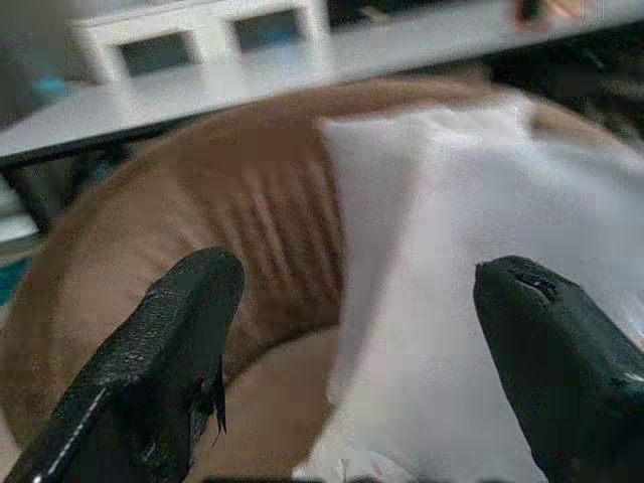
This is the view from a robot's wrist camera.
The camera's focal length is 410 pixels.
proximity winner pixel x=245, y=413 vs pixel x=473, y=176: Pixel x=473, y=176
nearest to cam (pixel x=359, y=409|pixel x=177, y=464): Pixel x=177, y=464
pixel x=452, y=121–pixel x=177, y=464 distance: 0.537 m
pixel x=14, y=327 depth from viewpoint: 0.487 m
pixel x=452, y=121 z-depth: 0.537 m
